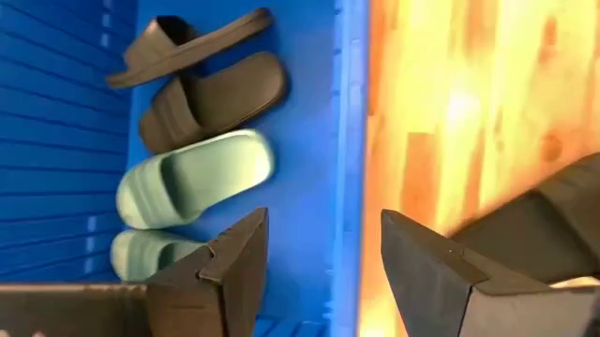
Question: What's the z-distance of pixel [3, 156] from the camera, in cm?
Answer: Measured from the camera, pixel [3, 156] is 33.9 cm away.

Question: How far is pixel [466, 243] from me, looking through this camera, in cm?
Answer: The range from the camera to pixel [466, 243] is 33.9 cm.

Question: What distance is pixel [44, 63] from the camera at, in cm?
Answer: From the lens, pixel [44, 63] is about 37.6 cm away.

Question: Compare pixel [266, 50] with pixel [489, 42]: which one is closer to the camera?
Answer: Of pixel [266, 50] and pixel [489, 42], the shallower in depth is pixel [489, 42].

Question: Determine whether pixel [17, 193] is positioned at a distance of less than 20 cm from the camera. Answer yes or no.
Answer: No

Question: Along the viewing direction, how far away is pixel [574, 116], in cm?
Answer: Seen from the camera, pixel [574, 116] lies at a depth of 32.6 cm.

Question: Pixel [466, 243] to pixel [266, 50], how far, in cm?
Answer: The distance of pixel [466, 243] from pixel [266, 50] is about 36.4 cm.

